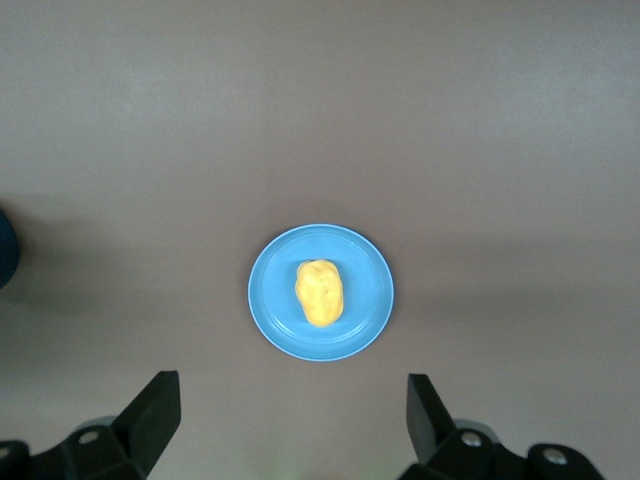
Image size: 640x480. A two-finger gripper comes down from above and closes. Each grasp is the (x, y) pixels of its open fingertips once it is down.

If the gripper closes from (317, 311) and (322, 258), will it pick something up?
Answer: No

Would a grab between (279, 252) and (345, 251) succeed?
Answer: No

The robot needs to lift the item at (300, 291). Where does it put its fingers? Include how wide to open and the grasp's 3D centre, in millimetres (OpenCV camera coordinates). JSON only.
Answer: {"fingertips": [[289, 290], [349, 287]], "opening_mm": 81, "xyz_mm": [-4, 64, 522]}

